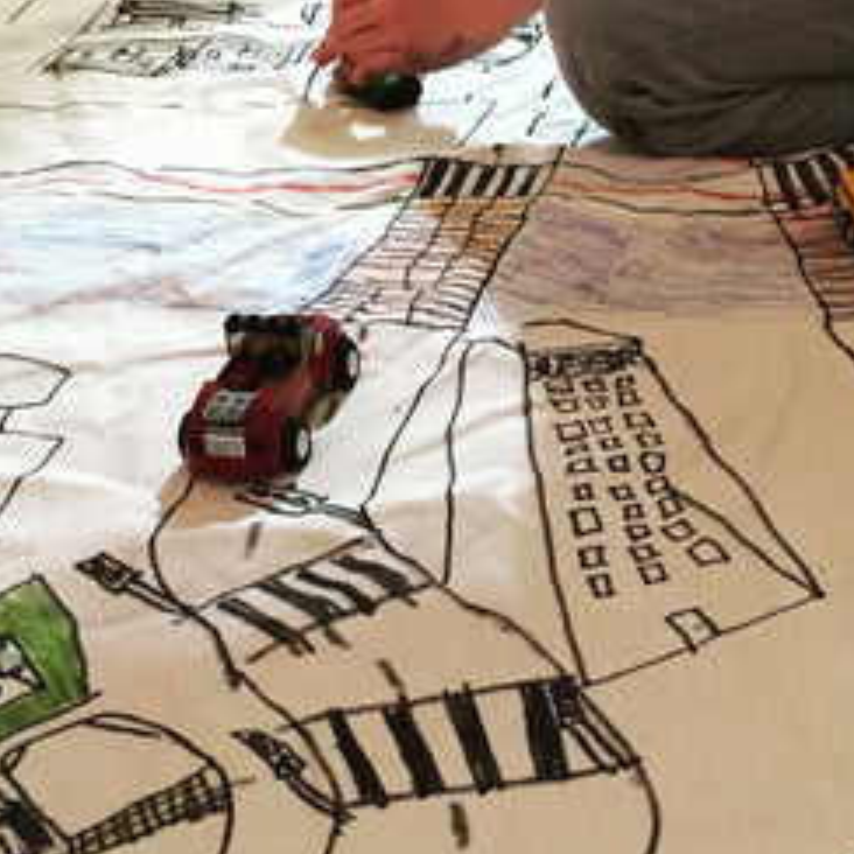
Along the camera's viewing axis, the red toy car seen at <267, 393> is 1010 millimetres out.
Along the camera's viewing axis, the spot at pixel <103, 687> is 909 millimetres out.
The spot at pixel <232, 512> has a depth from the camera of 989 millimetres.
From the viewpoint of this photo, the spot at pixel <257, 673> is 910 millimetres away.
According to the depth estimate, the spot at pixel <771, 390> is 1036 millimetres from the camera.
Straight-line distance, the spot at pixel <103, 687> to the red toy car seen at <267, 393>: 163 millimetres.
